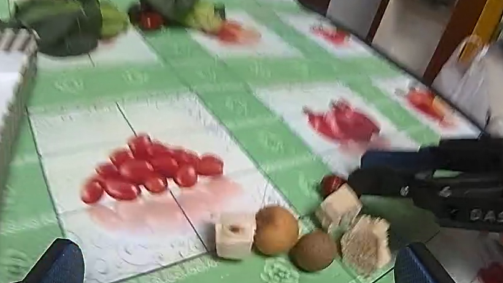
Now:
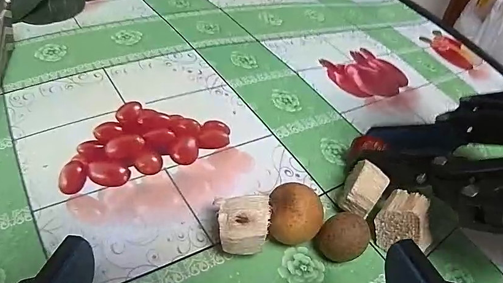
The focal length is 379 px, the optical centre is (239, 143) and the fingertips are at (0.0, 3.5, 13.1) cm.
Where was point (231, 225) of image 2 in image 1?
[225, 233]
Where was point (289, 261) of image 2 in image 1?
[270, 269]
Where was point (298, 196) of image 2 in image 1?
[279, 217]
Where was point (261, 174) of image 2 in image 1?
[249, 200]
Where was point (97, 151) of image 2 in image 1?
[112, 171]
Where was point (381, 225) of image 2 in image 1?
[346, 244]
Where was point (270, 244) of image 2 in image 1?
[255, 253]
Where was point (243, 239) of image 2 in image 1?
[234, 244]
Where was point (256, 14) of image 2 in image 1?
[249, 65]
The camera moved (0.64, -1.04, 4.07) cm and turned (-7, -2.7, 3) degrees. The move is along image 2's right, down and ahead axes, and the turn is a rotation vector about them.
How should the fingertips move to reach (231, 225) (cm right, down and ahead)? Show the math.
Same point in image 1: (225, 233)
Lens distortion: small
Without the rotation = (225, 233) rotated by (7, 2.7, -3) degrees = (246, 185)
Shift in y = 185 - 225 = -40 px
Pixels from centre = 185 - 143 = 42 px
Depth = (focal length * move down - pixels from centre * move ahead) / shift = (379 * (-1.04) - 42 * 4.07) / (-40) = (-394.16 - 170.94) / (-40) = -565.1 / (-40) = 14.1 cm
Right of the camera = (x - centre x) * depth / focal length = (231 - 239) * 14.1 / 379 = -0.3 cm
Down from the camera = (y - centre y) * depth / focal length = (225 - 143) * 14.1 / 379 = 3.1 cm
Offset = (right, down, depth) - fingertips = (-0.3, 3.1, 14.1) - (0.0, 3.5, 13.1) = (-0.3, -0.4, 1.0) cm
Between the fingers? maybe
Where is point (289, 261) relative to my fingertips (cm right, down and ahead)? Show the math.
Same point in image 1: (270, 269)
Lens distortion: small
Without the rotation = (270, 269) rotated by (7, 2.7, -3) degrees = (292, 218)
Shift in y = 218 - 261 = -43 px
Pixels from centre = 218 - 143 = 75 px
Depth = (focal length * move down - pixels from centre * move ahead) / shift = (379 * (-1.04) - 75 * 4.07) / (-43) = (-394.16 - 305.25) / (-43) = -699.41 / (-43) = 16.3 cm
Right of the camera ~ 2.2 cm
Down from the camera ~ 5.3 cm
Offset = (right, down, depth) - fingertips = (2.2, 5.3, 16.3) - (0.0, 3.5, 13.1) = (2.2, 1.8, 3.2) cm
Between the fingers? no
